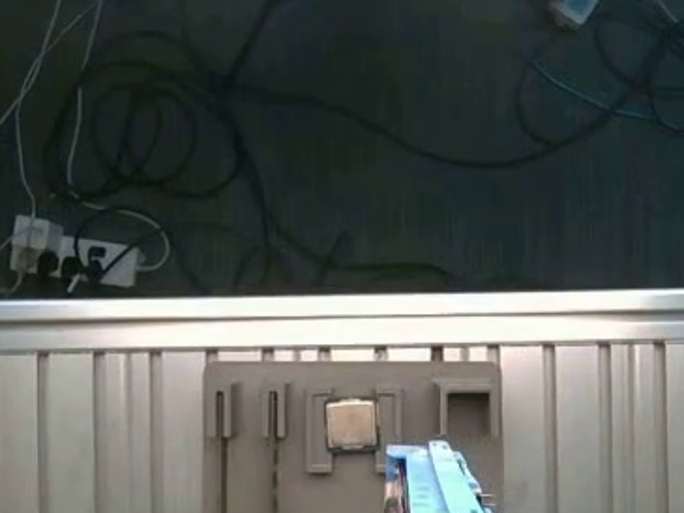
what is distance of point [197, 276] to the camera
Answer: 1.35 m
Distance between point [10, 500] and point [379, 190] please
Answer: 0.93 m
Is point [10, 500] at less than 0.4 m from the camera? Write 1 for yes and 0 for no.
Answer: 0
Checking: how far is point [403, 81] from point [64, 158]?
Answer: 0.63 m
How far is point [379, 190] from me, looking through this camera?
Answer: 1.35 m
